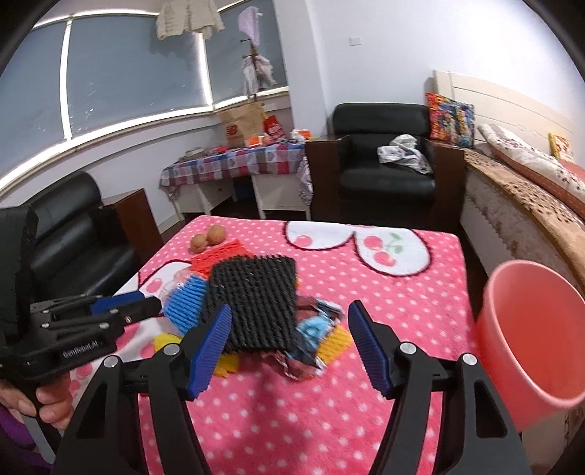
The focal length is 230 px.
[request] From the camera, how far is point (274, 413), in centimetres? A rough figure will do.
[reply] 15
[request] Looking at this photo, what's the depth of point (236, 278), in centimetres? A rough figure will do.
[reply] 19
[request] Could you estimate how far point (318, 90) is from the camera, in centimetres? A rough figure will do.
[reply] 145
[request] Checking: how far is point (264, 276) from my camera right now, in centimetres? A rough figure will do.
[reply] 19
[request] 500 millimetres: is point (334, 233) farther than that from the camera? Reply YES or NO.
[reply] NO.
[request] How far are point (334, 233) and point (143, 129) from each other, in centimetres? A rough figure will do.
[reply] 186
